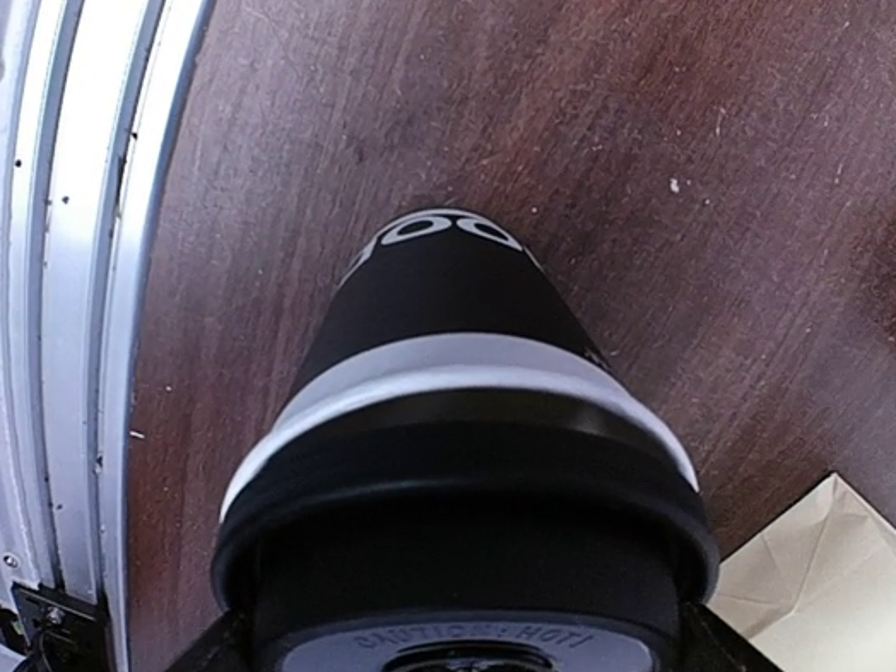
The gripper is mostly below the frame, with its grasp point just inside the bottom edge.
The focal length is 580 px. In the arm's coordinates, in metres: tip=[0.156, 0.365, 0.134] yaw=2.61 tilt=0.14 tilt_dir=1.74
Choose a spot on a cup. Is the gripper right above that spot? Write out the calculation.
Cup: at (433, 298)
Going straight down, the gripper lands at: (467, 646)
Gap right in the picture ≈ -0.001 m
Gap up in the picture ≈ 0.046 m
Picture right, in the arm's axes = (cos(yaw), sin(yaw)) = (cos(2.61), sin(2.61)) = (-0.862, 0.507)
Picture up, in the arm's axes = (-sin(yaw), cos(yaw)) = (-0.507, -0.862)
Move = gap right * picture right + gap up * picture up = -0.001 * (-0.862, 0.507) + 0.046 * (-0.507, -0.862) = (-0.022, -0.040) m
New position = tip + move = (0.156, 0.365) + (-0.022, -0.040) = (0.134, 0.325) m
Length of the move = sqrt((-0.022)^2 + (-0.040)^2) = 0.046 m
Lined up (within 0.02 m)? 0.046 >= 0.02, so no
